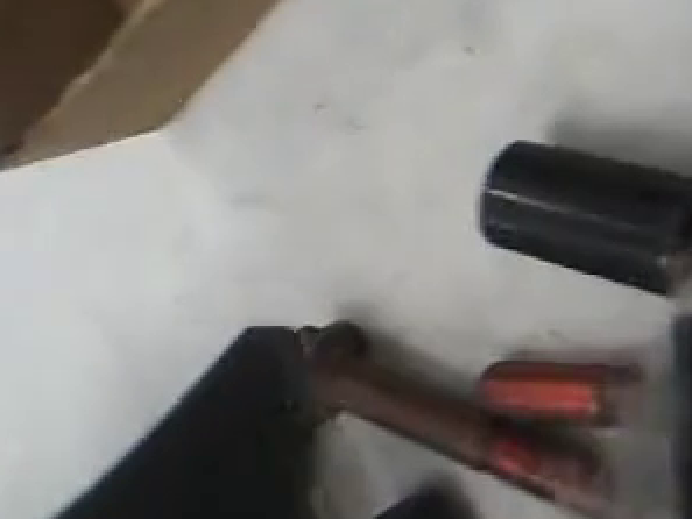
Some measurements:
How far from the camera would you say the sleeve at (602, 217) is?
a) 89 mm b) 27 mm c) 164 mm d) 49 mm
=> c
How much farther away does pixel (140, 422) sit than the bolt at (476, 422)?
a) 115 mm b) 53 mm c) 78 mm
=> c
If I'm looking through this camera, how far away is pixel (259, 131)?
a) 121 mm b) 232 mm c) 63 mm d) 33 mm
=> b
How much distance lies between the bolt at (476, 422) and the sleeve at (602, 217), point to point?
a) 55 mm b) 80 mm c) 38 mm d) 27 mm
=> a
Tell me the distance from the viewpoint to pixel (439, 164).
a) 385 mm b) 201 mm
=> b
What's the depth of pixel (257, 215) in this frame?
a) 339 mm b) 238 mm
=> b
So is pixel (297, 138) further from the camera than 400 mm, would you say?
a) No b) Yes
=> a
